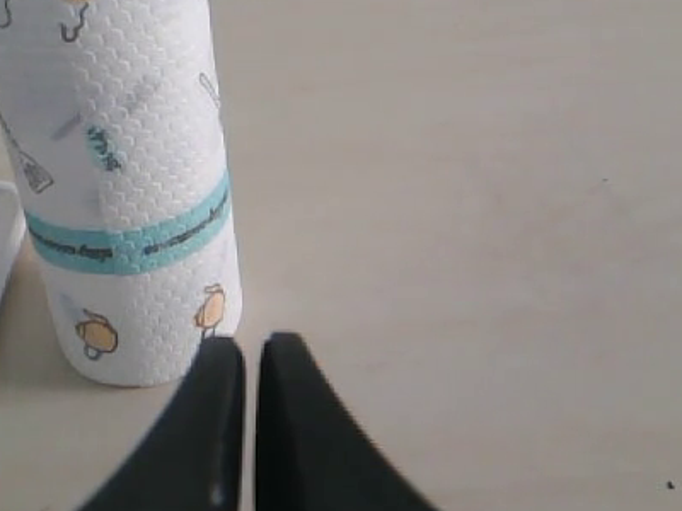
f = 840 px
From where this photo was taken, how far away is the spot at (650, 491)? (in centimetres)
approximately 31.4 centimeters
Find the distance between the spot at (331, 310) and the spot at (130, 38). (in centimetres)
approximately 16.9 centimeters
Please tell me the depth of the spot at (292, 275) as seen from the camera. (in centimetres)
approximately 39.9 centimeters
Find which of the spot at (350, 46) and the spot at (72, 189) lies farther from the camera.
the spot at (350, 46)
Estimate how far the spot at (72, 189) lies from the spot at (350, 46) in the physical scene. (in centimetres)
approximately 33.4 centimeters
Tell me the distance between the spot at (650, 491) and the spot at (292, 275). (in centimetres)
approximately 17.0 centimeters
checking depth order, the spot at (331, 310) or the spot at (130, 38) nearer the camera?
the spot at (130, 38)
